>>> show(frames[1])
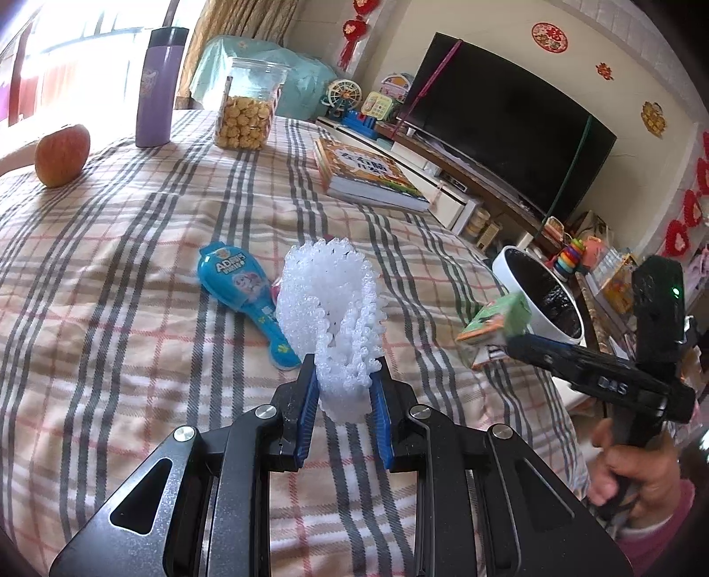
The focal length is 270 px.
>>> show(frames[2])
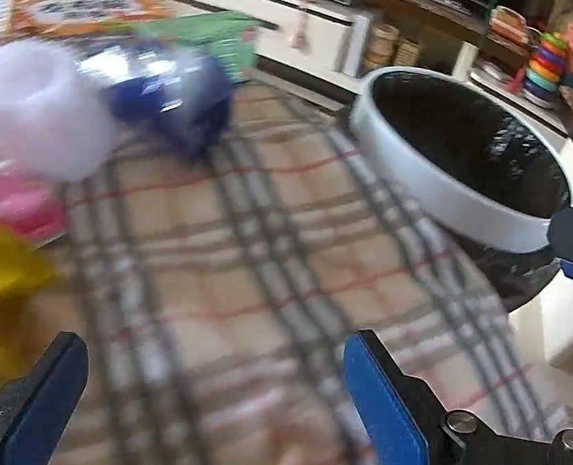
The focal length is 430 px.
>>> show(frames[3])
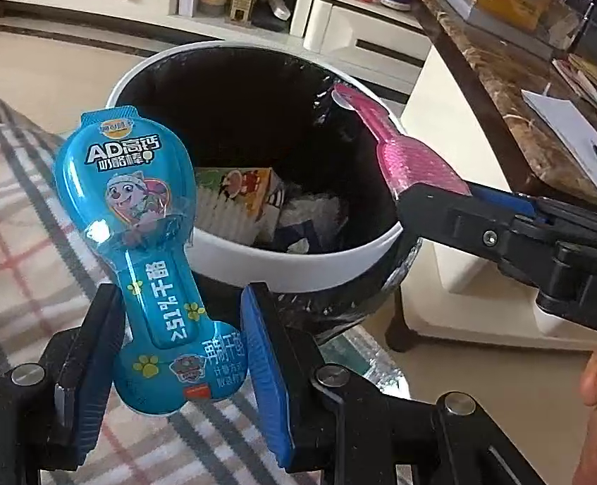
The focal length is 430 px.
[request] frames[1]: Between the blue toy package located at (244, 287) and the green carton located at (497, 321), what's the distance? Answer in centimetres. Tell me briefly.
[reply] 18.6 centimetres or so.
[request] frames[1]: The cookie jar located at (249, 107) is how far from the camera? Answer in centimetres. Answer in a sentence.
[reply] The depth is 32.1 centimetres.
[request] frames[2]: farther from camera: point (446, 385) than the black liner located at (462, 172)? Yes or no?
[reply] no
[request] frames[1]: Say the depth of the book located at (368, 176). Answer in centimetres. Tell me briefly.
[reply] 37.4 centimetres or so.
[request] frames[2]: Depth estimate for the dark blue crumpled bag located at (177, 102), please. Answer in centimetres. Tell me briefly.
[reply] 19.0 centimetres.
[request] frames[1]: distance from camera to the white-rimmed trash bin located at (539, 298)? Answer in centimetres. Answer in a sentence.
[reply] The white-rimmed trash bin located at (539, 298) sits about 42.3 centimetres away.
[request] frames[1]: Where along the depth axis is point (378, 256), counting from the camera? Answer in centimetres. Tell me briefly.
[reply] Roughly 27.0 centimetres.
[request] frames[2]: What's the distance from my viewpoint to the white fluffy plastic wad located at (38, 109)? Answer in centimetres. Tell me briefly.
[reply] Close to 15.7 centimetres.
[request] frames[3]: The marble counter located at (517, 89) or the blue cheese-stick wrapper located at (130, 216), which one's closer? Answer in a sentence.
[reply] Pretty sure it's the blue cheese-stick wrapper.
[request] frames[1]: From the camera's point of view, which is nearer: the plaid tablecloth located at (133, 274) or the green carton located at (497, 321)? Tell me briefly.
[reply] The plaid tablecloth.
